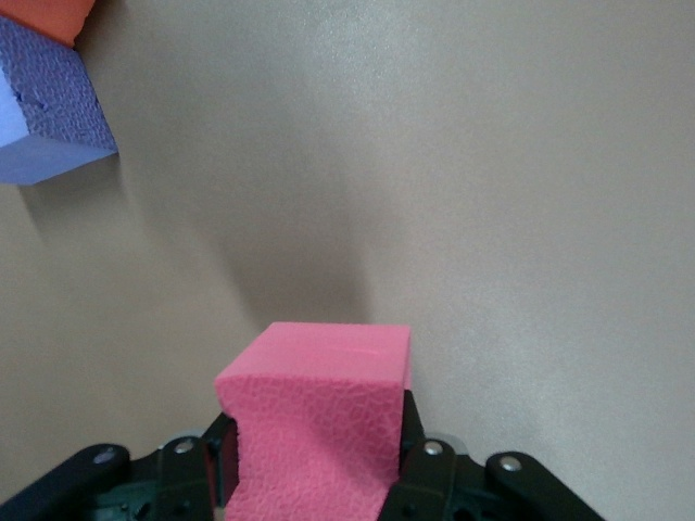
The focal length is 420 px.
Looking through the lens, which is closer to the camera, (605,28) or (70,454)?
(605,28)

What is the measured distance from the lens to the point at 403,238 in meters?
0.236

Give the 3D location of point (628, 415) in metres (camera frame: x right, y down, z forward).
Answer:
(0.158, 0.086, 0.238)

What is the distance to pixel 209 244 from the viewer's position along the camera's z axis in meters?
0.248

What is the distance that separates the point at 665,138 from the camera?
216 millimetres

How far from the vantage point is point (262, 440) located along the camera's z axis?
0.130 meters

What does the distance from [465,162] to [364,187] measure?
0.056 metres

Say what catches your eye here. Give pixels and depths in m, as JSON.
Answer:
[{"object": "deep pink block", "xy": [320, 418], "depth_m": 0.125}, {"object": "purple block", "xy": [49, 114], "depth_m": 0.202}]

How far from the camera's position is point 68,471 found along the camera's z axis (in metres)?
0.102

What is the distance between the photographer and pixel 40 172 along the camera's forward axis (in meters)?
0.236

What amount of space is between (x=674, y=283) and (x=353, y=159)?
18.7 cm

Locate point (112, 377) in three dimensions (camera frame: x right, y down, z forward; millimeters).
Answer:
(-152, 72, 267)

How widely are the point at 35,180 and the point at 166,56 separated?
10.8cm

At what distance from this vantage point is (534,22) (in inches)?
8.43

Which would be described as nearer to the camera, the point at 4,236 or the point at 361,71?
the point at 361,71

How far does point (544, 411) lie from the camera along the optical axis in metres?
0.242

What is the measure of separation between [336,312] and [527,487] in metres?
0.159

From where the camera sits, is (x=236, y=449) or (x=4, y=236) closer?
(x=236, y=449)
